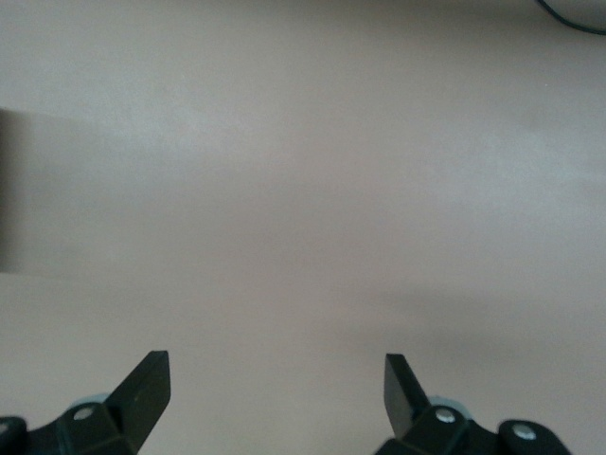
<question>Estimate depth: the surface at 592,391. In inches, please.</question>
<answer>24.3 inches or so.</answer>
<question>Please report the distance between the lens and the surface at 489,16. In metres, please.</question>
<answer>0.552 metres or so.</answer>
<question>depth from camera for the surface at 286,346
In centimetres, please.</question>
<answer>60.2 centimetres from the camera.</answer>
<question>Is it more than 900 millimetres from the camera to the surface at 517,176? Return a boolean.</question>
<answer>False</answer>
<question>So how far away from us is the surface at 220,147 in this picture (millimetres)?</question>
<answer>Its depth is about 567 millimetres.</answer>
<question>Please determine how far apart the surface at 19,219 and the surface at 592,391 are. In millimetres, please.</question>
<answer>It's about 984 millimetres.</answer>
